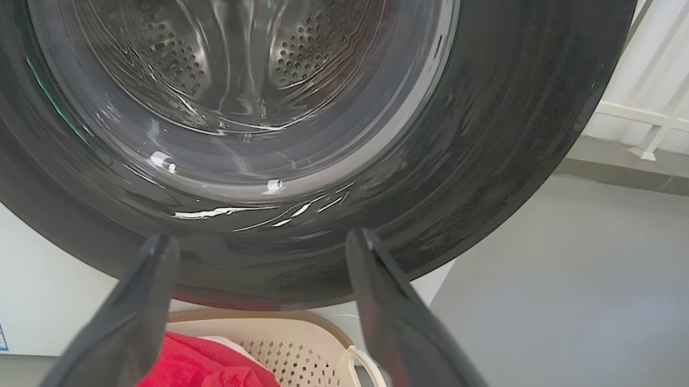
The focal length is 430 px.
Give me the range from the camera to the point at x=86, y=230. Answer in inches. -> It's roughly 13 inches from the lens.
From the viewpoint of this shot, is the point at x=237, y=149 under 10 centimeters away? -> no
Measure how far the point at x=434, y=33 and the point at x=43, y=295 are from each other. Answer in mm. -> 435 millimeters or so.
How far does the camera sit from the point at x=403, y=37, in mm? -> Roughly 328 millimeters.
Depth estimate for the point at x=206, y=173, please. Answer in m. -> Roughly 0.36 meters.
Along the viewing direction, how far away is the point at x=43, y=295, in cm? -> 39 centimeters, roughly.
